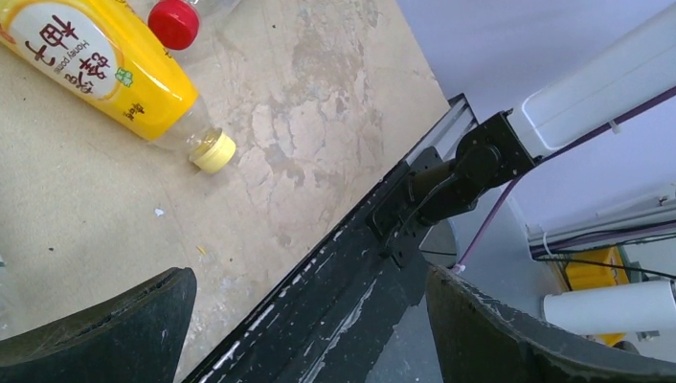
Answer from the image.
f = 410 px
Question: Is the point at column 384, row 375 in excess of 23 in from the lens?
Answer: no

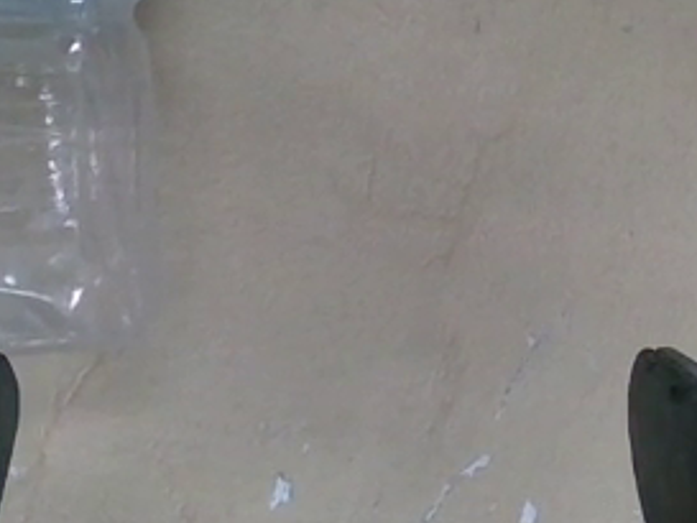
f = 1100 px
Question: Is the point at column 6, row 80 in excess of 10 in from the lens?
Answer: no

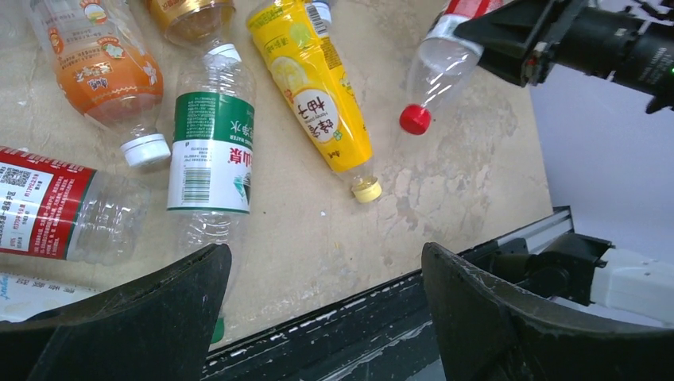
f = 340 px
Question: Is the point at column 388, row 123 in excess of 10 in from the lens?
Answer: yes

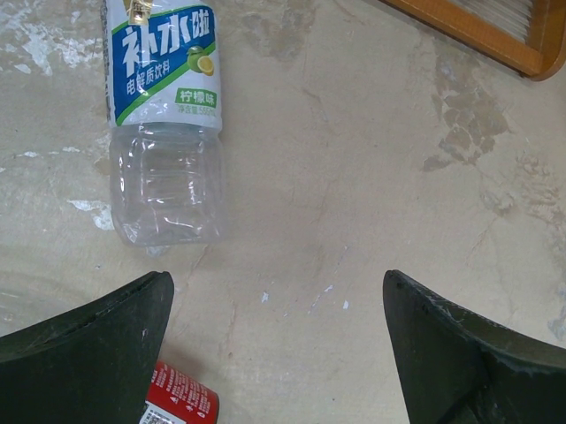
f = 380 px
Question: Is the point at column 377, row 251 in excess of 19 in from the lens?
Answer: no

